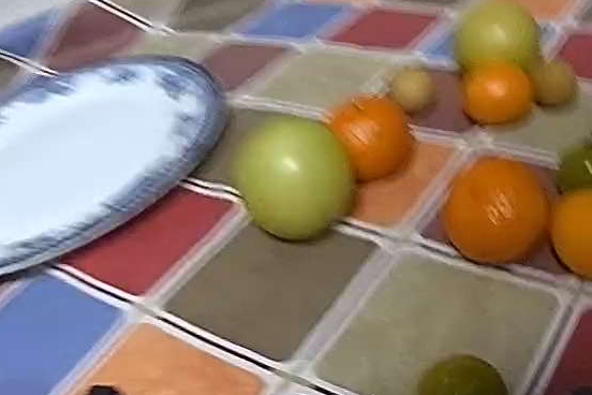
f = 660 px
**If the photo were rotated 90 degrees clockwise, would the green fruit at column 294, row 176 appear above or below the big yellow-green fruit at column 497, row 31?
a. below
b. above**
b

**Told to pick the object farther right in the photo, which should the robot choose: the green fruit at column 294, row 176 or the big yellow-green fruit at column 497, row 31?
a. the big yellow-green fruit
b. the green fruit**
a

